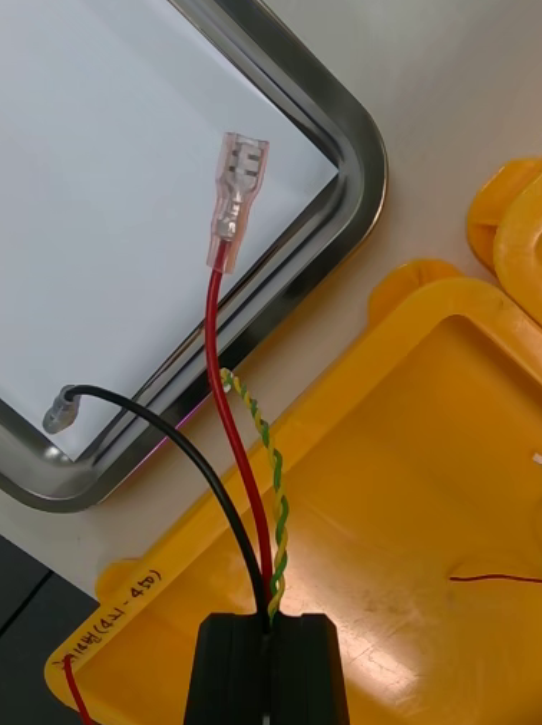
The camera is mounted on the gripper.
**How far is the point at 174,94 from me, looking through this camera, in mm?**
Somewhere near 245mm.

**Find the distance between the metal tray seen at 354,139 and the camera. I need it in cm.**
I'd say 22.3cm.

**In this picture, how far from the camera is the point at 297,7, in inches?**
Roughly 9.2in from the viewpoint.

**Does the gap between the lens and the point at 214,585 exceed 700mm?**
No.

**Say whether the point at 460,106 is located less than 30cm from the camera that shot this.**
Yes.

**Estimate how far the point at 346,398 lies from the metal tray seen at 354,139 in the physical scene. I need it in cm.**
About 10.2cm, straight-line.

